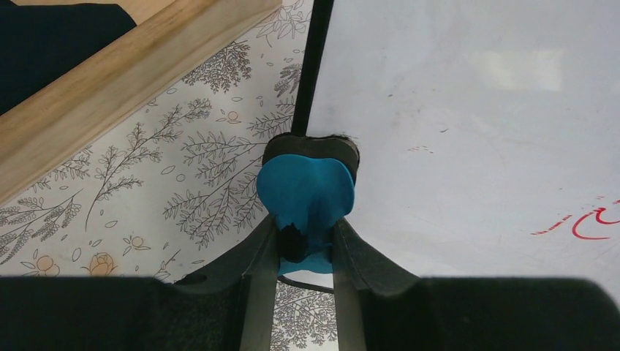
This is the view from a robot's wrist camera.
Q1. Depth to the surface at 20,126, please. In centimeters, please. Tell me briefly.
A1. The surface at 20,126 sits 18.2 cm from the camera.

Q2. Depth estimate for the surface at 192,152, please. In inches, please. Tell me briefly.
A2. The distance from the camera to the surface at 192,152 is 9.4 in.

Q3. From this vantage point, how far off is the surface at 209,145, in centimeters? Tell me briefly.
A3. From the viewpoint of this photo, the surface at 209,145 is 24.1 cm away.

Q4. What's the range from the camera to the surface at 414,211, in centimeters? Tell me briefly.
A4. Measured from the camera, the surface at 414,211 is 13.3 cm away.

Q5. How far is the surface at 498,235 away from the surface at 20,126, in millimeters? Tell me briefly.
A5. From the surface at 498,235 to the surface at 20,126 it is 263 mm.

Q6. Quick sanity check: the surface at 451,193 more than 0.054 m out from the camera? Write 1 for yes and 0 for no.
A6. 1

